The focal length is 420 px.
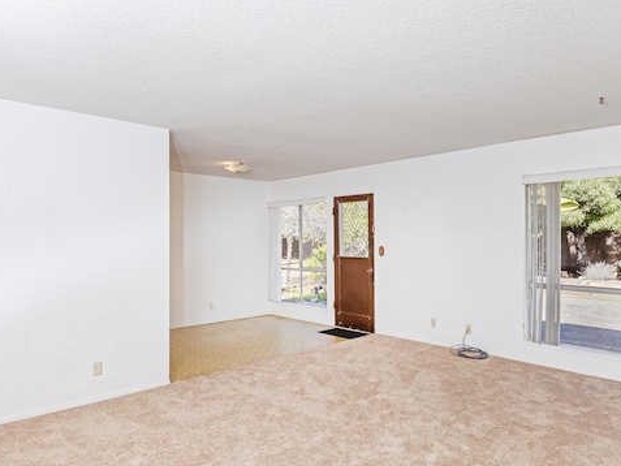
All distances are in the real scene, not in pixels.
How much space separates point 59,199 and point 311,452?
8.86 feet

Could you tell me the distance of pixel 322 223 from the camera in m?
6.88

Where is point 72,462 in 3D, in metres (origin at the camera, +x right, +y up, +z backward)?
(-1.41, -1.37, -2.61)

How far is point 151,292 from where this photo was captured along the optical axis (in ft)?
12.9

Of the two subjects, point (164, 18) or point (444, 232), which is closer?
point (164, 18)

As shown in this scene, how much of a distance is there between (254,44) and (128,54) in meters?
0.72

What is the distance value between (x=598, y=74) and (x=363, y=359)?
3361 millimetres

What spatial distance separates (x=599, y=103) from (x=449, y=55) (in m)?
1.63

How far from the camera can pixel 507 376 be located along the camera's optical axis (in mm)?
3906

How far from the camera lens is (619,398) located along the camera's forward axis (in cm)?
330

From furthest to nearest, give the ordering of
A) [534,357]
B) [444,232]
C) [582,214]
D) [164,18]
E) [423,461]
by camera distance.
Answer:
1. [582,214]
2. [444,232]
3. [534,357]
4. [423,461]
5. [164,18]

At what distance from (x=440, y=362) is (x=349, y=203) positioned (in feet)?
9.05

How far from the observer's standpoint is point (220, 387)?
151 inches

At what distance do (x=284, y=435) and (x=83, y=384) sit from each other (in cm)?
181

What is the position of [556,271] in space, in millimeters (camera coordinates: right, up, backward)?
(2537, -396, -4217)

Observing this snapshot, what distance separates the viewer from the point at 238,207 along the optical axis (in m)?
7.20

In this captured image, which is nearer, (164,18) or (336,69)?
(164,18)

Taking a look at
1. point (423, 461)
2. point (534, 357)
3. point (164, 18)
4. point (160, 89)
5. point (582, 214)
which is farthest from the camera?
point (582, 214)

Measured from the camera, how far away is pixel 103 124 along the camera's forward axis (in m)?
3.70

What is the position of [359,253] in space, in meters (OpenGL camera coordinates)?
(0.74, -0.30, -6.21)

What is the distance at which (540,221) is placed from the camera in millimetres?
4330

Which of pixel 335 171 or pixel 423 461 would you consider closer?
pixel 423 461

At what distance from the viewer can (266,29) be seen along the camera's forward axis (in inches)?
81.7
